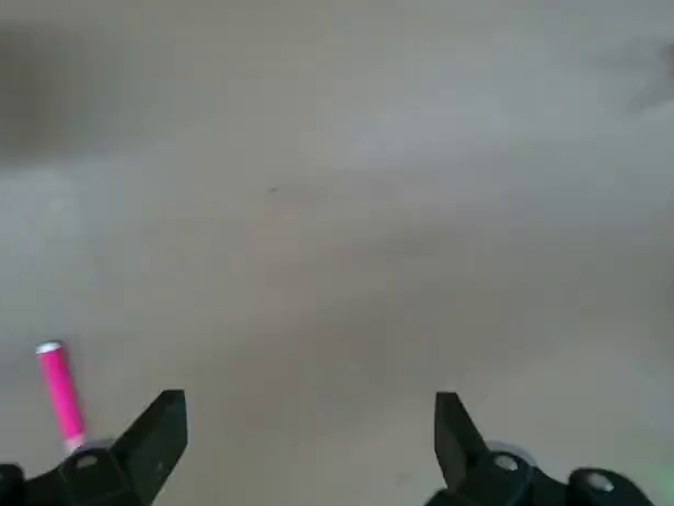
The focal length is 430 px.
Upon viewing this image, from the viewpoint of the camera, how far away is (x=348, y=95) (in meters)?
0.453

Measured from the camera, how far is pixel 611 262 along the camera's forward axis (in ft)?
1.921

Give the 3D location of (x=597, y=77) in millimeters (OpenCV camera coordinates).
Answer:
(330, -222, 537)

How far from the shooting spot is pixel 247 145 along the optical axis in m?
0.432

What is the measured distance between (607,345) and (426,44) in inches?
19.12

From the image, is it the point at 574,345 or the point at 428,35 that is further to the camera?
the point at 574,345

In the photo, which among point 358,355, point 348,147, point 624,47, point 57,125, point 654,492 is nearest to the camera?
point 57,125

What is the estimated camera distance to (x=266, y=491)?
0.489 m

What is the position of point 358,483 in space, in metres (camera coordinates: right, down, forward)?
(0.027, 0.288, 0.523)

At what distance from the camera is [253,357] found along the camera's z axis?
0.463 meters

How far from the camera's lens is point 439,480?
0.557 meters

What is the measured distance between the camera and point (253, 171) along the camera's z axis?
1.432 ft

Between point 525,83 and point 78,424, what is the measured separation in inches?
24.34

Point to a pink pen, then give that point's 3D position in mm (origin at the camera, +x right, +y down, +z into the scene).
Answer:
(59, 391), at (-269, 134, 404)

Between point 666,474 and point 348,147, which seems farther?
point 666,474

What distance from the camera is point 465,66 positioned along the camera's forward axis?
485 millimetres

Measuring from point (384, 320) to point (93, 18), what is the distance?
16.42 inches

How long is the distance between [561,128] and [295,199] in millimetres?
350
